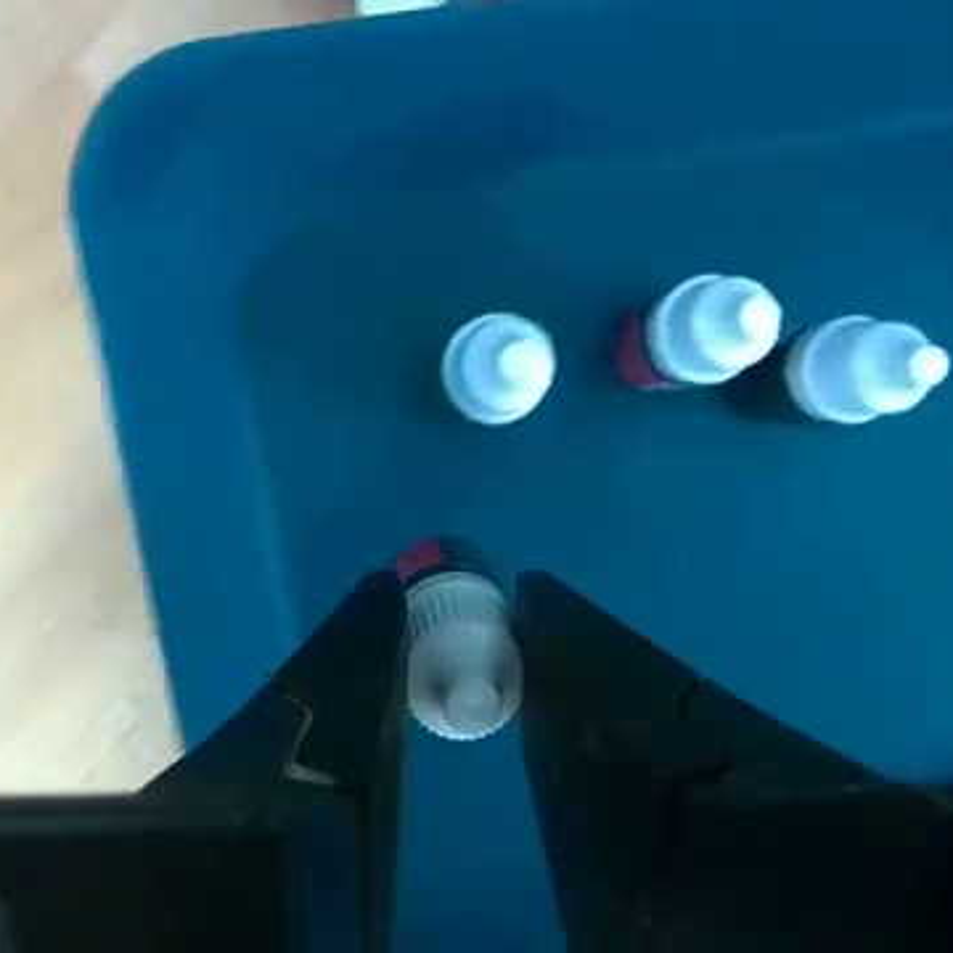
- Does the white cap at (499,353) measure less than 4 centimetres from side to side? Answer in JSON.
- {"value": true}
